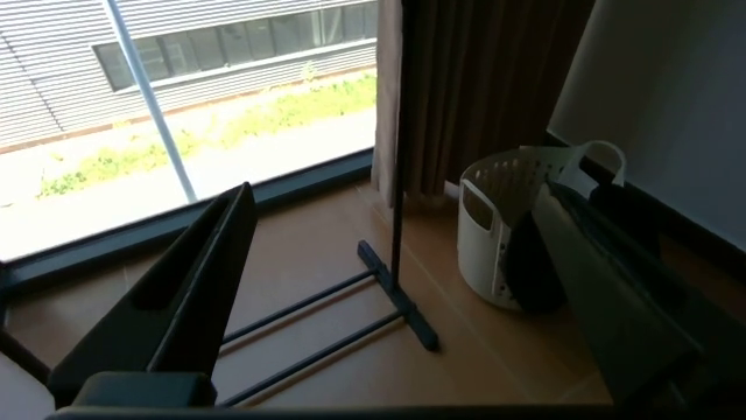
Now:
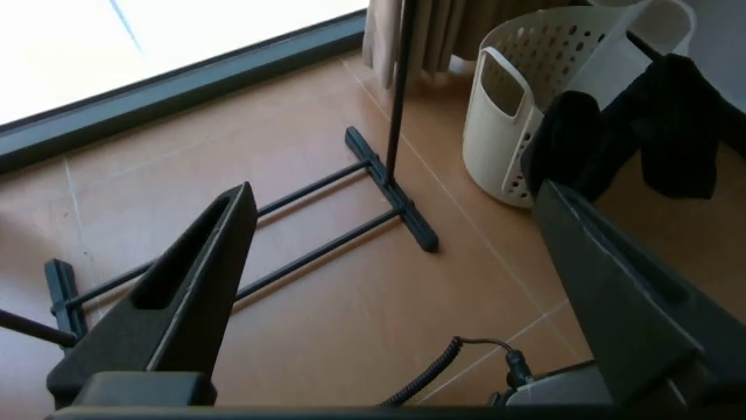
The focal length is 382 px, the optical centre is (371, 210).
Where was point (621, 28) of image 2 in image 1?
[575, 162]
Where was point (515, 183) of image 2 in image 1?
[502, 287]
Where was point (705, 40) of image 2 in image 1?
[651, 169]
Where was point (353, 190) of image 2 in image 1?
[364, 295]
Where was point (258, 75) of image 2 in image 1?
[287, 199]
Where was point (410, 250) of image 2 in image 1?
[413, 347]
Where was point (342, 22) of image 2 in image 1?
[357, 157]
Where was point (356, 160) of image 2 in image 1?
[366, 268]
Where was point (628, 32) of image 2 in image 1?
[580, 165]
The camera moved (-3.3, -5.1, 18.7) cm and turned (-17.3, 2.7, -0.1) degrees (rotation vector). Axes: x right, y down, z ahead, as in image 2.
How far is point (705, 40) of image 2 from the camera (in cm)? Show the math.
In image 1: (651, 169)
Lens distortion: small
Without the rotation = (651, 169) rotated by (17.3, -2.7, 0.1) degrees = (646, 49)
Parallax in x = 646 - 705 = -59 px
Pixels from centre = 646 - 371 = 275 px
Depth = (focal length × move right - pixels from centre × move ahead) / parallax = (382 × (-3.3) - 275 × 18.7) / (-59) = (-1260.6 - 5142.5) / (-59) = -6403.1 / (-59) = 108.5 cm
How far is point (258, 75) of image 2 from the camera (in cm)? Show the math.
In image 1: (287, 199)
Lens distortion: small
Without the rotation = (287, 199) rotated by (17.3, -2.7, 0.1) degrees = (262, 78)
Parallax in x = 262 - 258 = 4 px, too small to triangulate
Estimated depth ≈ 128.9 cm
